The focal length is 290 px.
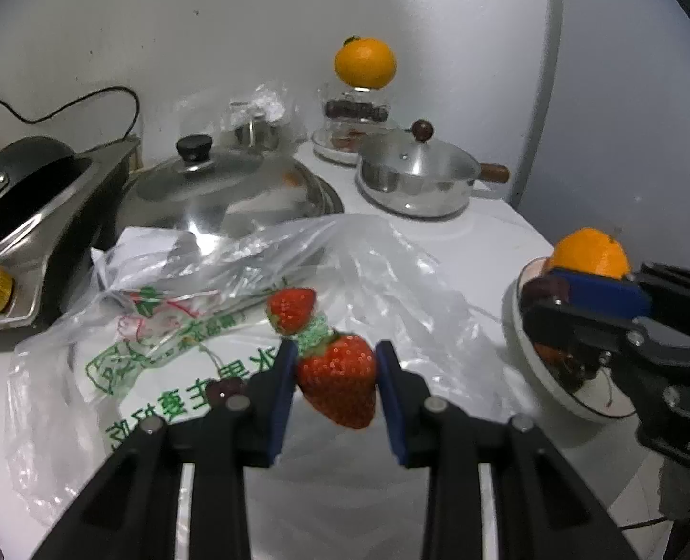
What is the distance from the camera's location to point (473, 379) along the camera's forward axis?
15.7cm

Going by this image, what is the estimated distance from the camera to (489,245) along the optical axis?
32.1 centimetres

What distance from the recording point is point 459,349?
16.6cm

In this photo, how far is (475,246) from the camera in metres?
0.319

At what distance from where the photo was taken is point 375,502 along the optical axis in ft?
0.437

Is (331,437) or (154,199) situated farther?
(154,199)

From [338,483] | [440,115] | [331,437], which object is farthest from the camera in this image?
[440,115]

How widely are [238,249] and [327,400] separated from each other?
115mm

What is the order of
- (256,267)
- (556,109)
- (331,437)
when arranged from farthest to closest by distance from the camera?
(556,109) → (256,267) → (331,437)

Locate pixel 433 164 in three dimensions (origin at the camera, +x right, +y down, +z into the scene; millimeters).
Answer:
(117, -152, 353)

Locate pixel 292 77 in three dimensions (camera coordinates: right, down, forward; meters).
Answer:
(-0.097, -0.384, 0.453)

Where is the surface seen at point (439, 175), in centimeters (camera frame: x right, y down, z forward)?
(12.6, -13.8, 35.6)

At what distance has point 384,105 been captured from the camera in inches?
16.35

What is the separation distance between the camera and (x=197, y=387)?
177 mm

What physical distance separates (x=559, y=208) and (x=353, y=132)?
1.363ft

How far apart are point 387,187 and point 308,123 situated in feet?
1.047

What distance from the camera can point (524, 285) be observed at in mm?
111

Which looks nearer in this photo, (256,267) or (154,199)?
(256,267)

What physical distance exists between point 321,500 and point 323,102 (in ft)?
1.645

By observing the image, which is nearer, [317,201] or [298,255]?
[298,255]

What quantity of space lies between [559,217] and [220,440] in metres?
0.617

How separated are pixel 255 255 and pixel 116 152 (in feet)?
1.239

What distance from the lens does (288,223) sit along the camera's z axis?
7.47 inches
